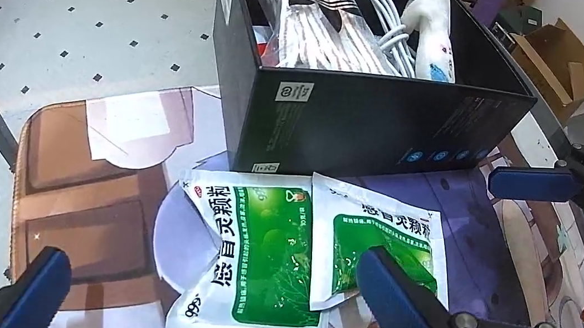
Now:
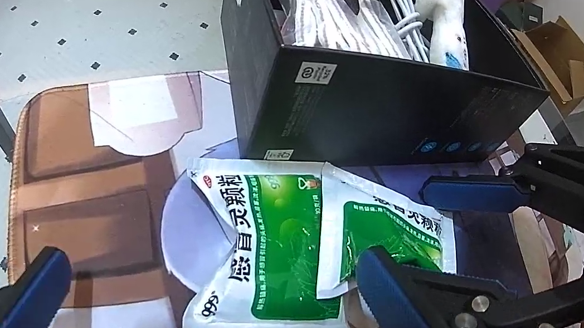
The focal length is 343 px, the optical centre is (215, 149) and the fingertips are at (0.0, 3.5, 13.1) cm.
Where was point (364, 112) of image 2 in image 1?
[348, 126]
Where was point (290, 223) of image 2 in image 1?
[274, 233]
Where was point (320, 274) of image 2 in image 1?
[313, 284]
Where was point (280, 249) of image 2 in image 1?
[262, 258]
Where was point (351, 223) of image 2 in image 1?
[340, 236]
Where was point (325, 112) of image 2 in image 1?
[309, 127]
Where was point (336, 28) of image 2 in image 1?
[317, 45]
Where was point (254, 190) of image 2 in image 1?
[242, 201]
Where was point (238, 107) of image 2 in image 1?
[228, 121]
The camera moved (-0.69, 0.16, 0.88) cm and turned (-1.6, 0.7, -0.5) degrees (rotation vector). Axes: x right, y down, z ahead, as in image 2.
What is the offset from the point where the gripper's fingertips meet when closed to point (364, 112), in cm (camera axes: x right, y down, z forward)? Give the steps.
Same point in image 1: (348, 126)
Lens distortion: too large to triangulate
Depth: about 13.0 cm
Right of the camera: about 6.1 cm
Down from the camera: about -1.5 cm
From the fingertips = (right, down, depth) - fingertips = (6.1, -1.5, 13.0) - (0.0, 3.5, 13.1) = (6.1, -5.0, -0.1) cm
Would the fingertips close on that exact spot? no
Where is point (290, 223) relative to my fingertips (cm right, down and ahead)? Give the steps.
Same point in image 1: (274, 233)
Lens distortion: small
Without the rotation = (274, 233) rotated by (1.6, -0.7, 0.5) degrees = (269, 223)
Disparity in x = 269 - 290 = -21 px
Pixels from centre = 269 - 215 = 54 px
Depth = (focal length * move right - pixels from centre * move ahead) / disparity = (343 * (-0.69) - 54 * 0.88) / (-21) = (-236.67 - 47.52) / (-21) = -284.19 / (-21) = 13.5 cm
Right of the camera: about 3.1 cm
Down from the camera: about 3.0 cm
From the fingertips = (right, down, depth) - fingertips = (3.1, 3.0, 13.5) - (0.0, 3.5, 13.1) = (3.1, -0.5, 0.4) cm
Would the fingertips close on that exact spot? maybe
